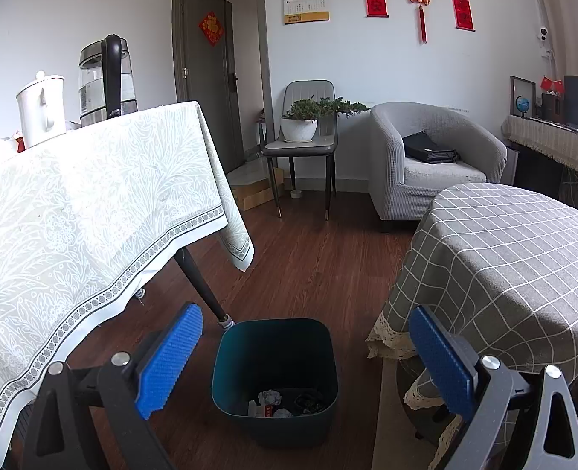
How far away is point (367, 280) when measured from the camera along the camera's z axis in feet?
3.354

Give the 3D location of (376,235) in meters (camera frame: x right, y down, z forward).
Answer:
(0.453, 0.005, 1.311)

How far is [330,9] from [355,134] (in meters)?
0.946

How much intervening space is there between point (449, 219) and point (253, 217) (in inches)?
54.55

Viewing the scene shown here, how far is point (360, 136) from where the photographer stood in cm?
165.2

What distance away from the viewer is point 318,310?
0.916 metres

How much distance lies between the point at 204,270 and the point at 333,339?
0.698 meters

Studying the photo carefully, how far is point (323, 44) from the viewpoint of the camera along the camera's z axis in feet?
4.651

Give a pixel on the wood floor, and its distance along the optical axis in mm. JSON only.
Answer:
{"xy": [315, 259], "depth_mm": 1190}

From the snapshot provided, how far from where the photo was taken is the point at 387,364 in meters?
0.665

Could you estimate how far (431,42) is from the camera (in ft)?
3.891

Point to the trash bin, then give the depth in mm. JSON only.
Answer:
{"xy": [275, 370], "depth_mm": 608}

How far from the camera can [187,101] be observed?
2004mm

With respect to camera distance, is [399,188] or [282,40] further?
[282,40]

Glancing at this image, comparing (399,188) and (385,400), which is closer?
(385,400)

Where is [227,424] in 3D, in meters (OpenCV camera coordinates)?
(-0.172, 0.508, 0.555)

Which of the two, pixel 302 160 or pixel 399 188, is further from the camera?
pixel 302 160

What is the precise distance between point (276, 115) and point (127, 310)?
156.9cm

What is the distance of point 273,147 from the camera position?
1.455m
